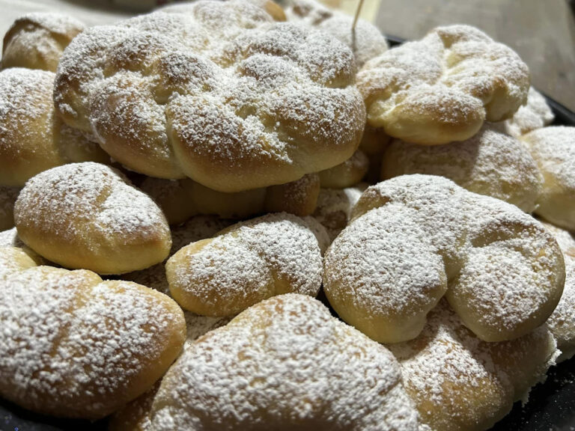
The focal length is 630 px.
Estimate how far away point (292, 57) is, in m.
0.267
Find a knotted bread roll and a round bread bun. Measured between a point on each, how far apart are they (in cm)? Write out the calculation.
Knotted bread roll: pixel (440, 263), depth ≈ 24.2 cm
Round bread bun: pixel (284, 375), depth ≈ 20.4 cm
Difference across the image ≈ 6.9 cm
Depth difference = 24.2 − 20.4 = 3.8 cm
Total distance = √(difference across the image² + depth difference²) = √(6.9² + 3.8²) = 7.9 cm
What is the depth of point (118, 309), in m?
0.215
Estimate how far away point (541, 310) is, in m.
0.235
